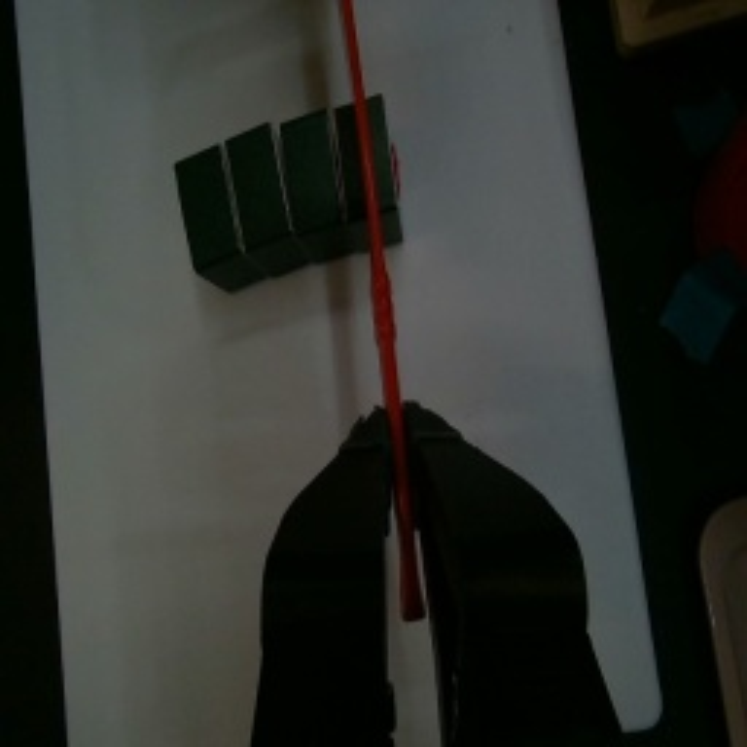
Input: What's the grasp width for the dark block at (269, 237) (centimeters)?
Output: 2cm.
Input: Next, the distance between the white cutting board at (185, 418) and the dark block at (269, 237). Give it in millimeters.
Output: 86mm.
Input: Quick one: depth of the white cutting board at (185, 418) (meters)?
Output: 0.22m.
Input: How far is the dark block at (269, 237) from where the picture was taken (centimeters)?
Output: 18cm.
